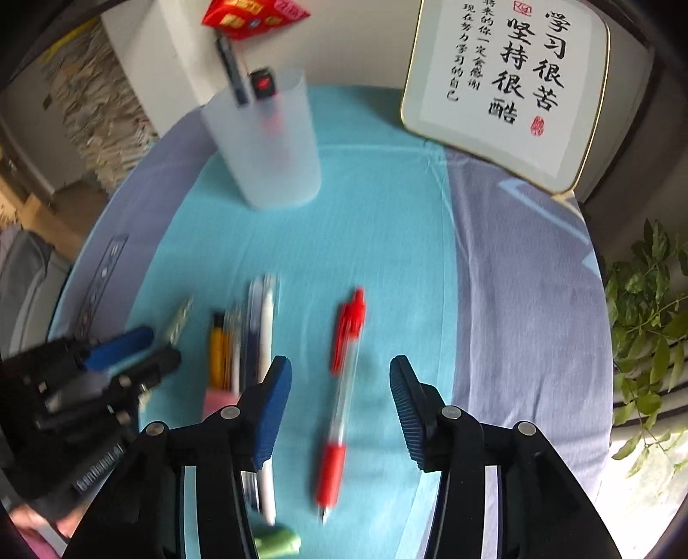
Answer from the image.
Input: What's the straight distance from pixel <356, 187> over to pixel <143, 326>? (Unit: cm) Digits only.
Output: 19.9
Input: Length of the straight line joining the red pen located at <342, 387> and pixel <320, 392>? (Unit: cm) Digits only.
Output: 1.3
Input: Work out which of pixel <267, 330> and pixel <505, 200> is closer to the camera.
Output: pixel <267, 330>
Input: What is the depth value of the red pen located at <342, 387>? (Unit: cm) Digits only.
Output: 14.1
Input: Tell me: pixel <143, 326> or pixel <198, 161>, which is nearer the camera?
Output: pixel <143, 326>
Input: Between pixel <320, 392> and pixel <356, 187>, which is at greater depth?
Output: pixel <356, 187>
